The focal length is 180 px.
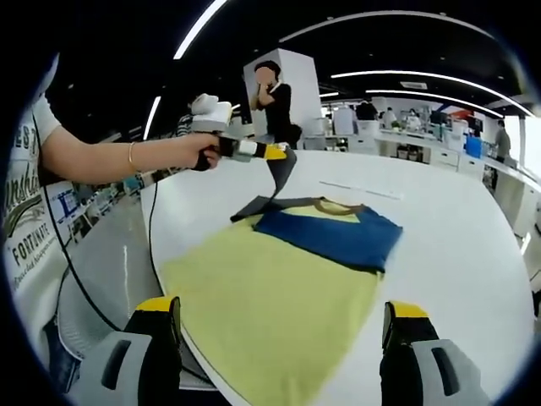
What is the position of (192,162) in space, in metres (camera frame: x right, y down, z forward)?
(-0.145, -0.094, 0.264)

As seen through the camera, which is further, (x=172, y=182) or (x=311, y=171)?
(x=172, y=182)

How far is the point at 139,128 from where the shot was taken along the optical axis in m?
3.505

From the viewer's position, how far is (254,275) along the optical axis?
28.2cm

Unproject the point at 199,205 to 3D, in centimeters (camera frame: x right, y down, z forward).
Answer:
(-29.0, -4.7, 61.1)

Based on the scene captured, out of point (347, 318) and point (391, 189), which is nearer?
point (347, 318)

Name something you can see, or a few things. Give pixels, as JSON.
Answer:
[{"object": "white table", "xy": [456, 254]}]

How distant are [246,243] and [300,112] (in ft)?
9.399

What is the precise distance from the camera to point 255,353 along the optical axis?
0.163 meters

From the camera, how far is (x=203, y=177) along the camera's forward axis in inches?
41.87

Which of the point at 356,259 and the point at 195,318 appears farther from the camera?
the point at 356,259

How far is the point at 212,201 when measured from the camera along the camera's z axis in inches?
24.48

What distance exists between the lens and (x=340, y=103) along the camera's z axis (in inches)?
193.21

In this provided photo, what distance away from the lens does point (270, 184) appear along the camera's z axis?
0.675 metres

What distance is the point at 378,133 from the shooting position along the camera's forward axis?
206.3cm

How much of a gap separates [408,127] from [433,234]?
18.614 ft

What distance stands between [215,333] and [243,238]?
8.61 inches

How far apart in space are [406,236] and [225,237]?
1.287 ft
